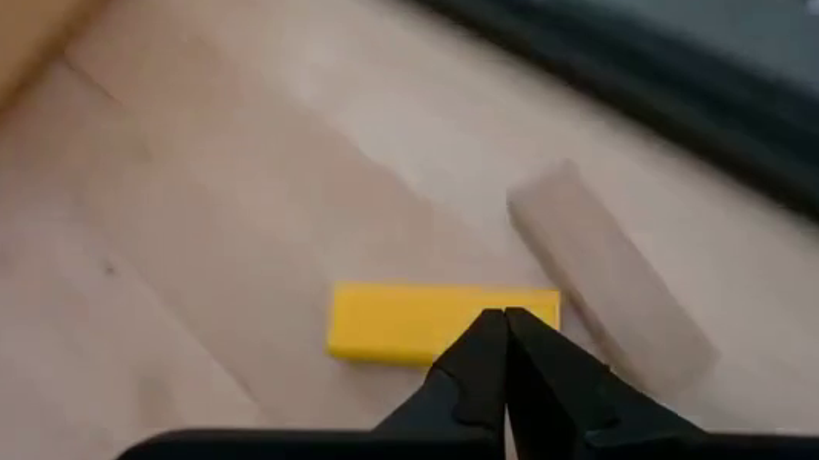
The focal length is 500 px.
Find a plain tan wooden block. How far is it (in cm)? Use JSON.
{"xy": [657, 345], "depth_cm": 14.3}
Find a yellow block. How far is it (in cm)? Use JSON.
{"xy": [397, 324], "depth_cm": 16.1}
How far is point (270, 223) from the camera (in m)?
0.196
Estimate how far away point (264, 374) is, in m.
0.178
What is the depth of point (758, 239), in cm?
15.8
